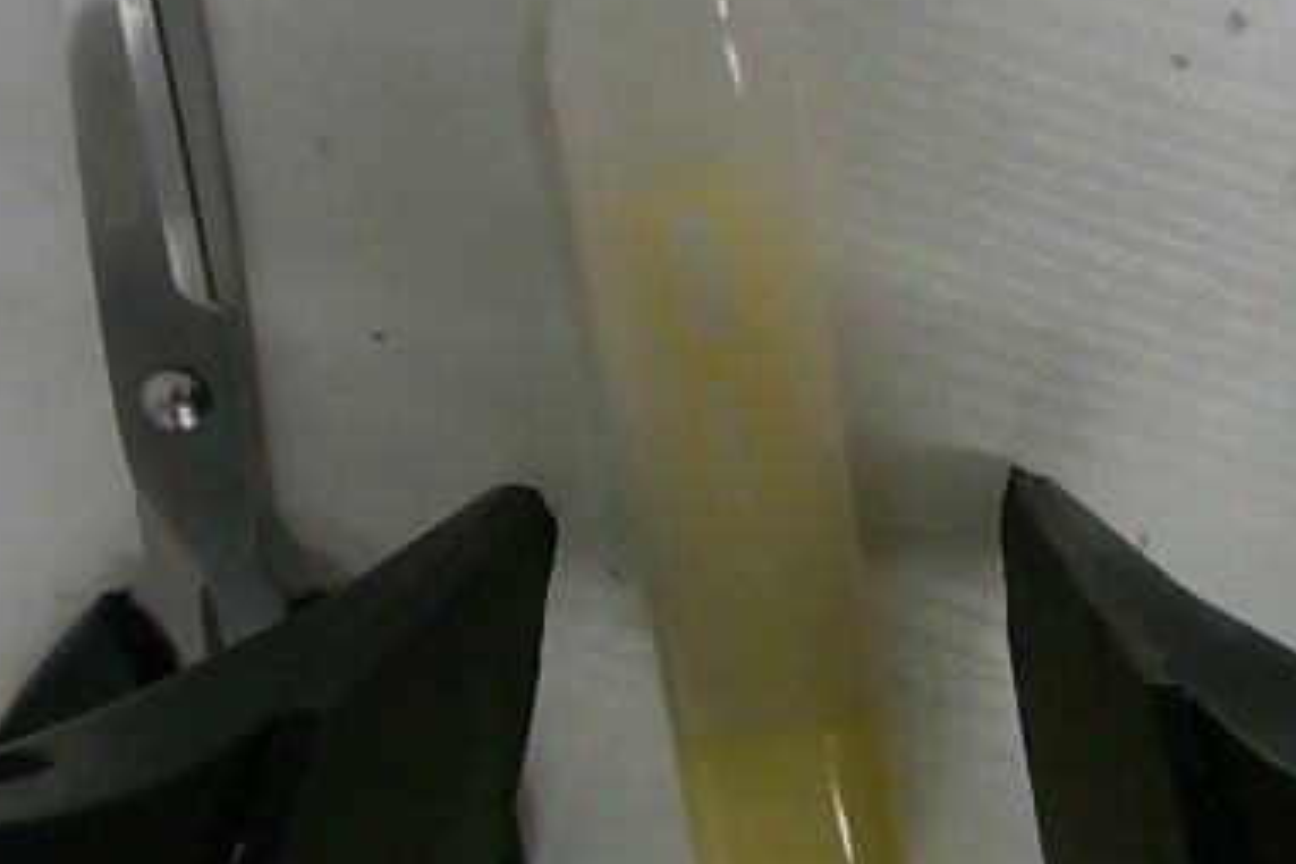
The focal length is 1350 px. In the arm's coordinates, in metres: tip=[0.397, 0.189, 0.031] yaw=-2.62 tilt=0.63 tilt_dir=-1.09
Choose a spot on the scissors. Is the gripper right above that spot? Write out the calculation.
Scissors: at (158, 328)
Spot straight below the gripper: (775, 510)
Offset right in the image ≈ -0.065 m
Offset up in the image ≈ 0.023 m
Image right, in the arm's axes = (cos(yaw), sin(yaw)) = (cos(-2.62), sin(-2.62)) = (-0.867, -0.498)
Image up, in the arm's axes = (-sin(yaw), cos(yaw)) = (0.498, -0.867)
Move = offset right × image right + offset up × image up = -0.065 × (-0.867, -0.498) + 0.023 × (0.498, -0.867) = (0.068, 0.012) m
Goal = tip + move = (0.397, 0.189) + (0.068, 0.012) = (0.465, 0.201) m
Length of the move = √(0.068² + 0.012²) = 0.069 m
Lined up (within 0.02 m)? 0.069 ≥ 0.02, so no
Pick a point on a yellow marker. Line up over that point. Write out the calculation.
Yellow marker: at (733, 634)
Spot straight below the gripper: (775, 510)
Offset right in the image ≈ -0.005 m
Offset up in the image ≈ -0.009 m
Image right, in the arm's axes = (cos(yaw), sin(yaw)) = (cos(-2.62), sin(-2.62)) = (-0.867, -0.498)
Image up, in the arm's axes = (-sin(yaw), cos(yaw)) = (0.498, -0.867)
Move = offset right × image right + offset up × image up = -0.005 × (-0.867, -0.498) + (-0.009) × (0.498, -0.867) = (0.000, 0.010) m
Goal = tip + move = (0.397, 0.189) + (0.000, 0.010) = (0.397, 0.199) m
Length of the move = √(0.000² + 0.010²) = 0.010 m
Lined up already (within 0.02 m)? 0.010 < 0.02, so yes
